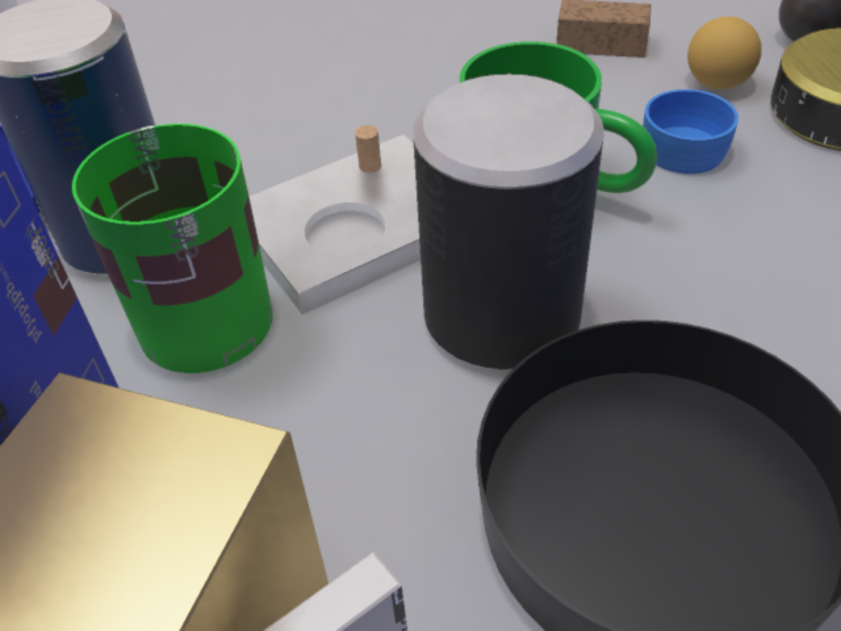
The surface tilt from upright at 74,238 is 0 deg.
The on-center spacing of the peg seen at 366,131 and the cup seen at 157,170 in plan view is 5.0 inches.
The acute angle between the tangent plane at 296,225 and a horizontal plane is 0 deg.
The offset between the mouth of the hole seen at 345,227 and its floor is 0.2 inches.
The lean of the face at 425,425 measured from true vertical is 90 deg.
